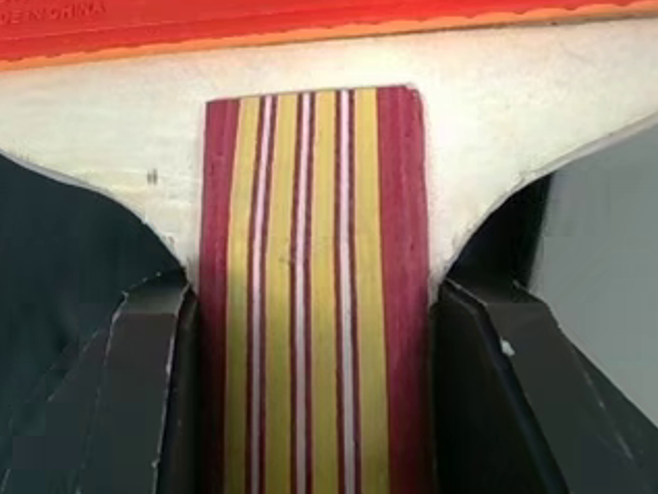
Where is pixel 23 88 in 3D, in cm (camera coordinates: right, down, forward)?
(-3.9, -2.1, 10.1)

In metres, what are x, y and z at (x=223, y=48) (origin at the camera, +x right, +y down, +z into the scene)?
(-0.013, -0.025, 0.102)

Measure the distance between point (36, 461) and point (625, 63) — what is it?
0.250 feet

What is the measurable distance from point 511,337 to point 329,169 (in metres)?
0.028

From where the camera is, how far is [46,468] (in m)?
0.061

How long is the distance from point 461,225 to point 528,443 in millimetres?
29

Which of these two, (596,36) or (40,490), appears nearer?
(40,490)

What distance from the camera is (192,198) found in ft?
0.306

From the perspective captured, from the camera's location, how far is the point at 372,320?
86 mm

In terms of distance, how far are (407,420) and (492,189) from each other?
0.089ft

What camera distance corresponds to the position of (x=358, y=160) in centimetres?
9.3

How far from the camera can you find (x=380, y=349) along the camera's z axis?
0.278ft

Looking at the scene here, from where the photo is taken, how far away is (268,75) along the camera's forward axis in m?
0.100

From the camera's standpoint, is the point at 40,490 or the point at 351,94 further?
the point at 351,94

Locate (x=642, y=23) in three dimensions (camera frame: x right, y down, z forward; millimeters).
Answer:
(35, -26, 98)

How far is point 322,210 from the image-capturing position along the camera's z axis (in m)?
0.090

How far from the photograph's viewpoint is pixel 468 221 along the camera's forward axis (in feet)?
0.300

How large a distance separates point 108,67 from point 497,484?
0.067 m

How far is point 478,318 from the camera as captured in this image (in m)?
0.079
